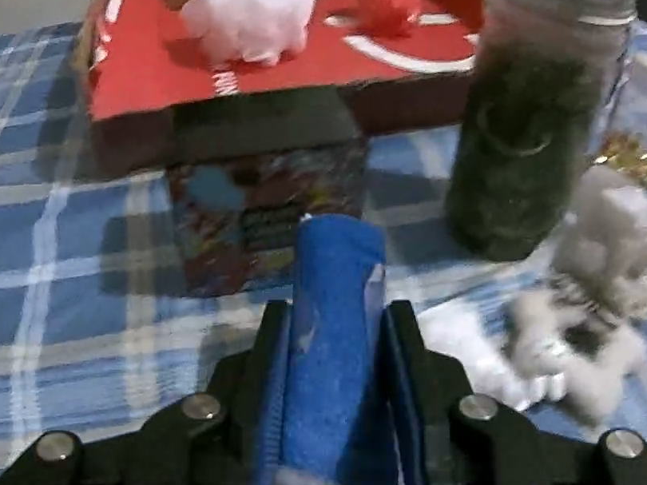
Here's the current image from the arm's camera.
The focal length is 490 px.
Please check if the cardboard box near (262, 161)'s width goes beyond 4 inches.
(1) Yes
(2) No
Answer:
2
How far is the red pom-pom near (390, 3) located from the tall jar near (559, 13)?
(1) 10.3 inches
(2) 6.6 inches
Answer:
1
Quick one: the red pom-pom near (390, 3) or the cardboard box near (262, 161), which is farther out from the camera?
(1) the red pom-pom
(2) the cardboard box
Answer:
1
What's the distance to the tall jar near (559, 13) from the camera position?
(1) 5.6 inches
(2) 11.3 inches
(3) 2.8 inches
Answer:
1
